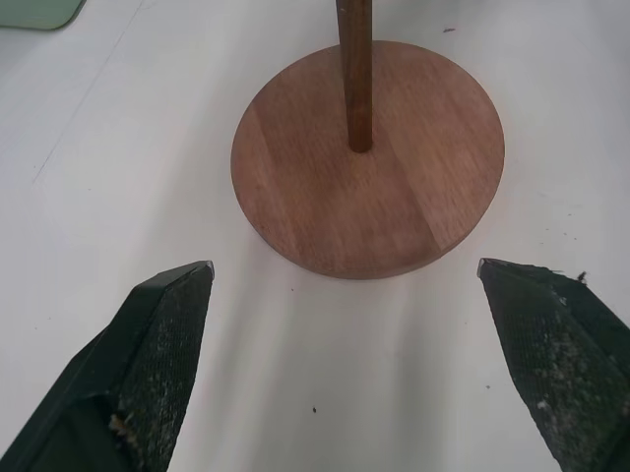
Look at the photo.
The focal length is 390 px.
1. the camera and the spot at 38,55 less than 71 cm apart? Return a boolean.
true
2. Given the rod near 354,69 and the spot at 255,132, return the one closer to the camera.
The rod near 354,69, it seems.
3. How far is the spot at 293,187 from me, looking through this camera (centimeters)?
The camera is 19.9 cm from the spot at 293,187.
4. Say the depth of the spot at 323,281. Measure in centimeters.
The depth is 19.1 cm.
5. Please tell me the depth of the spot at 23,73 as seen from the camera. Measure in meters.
0.290 m.
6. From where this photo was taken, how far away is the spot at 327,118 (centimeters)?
21.0 cm.
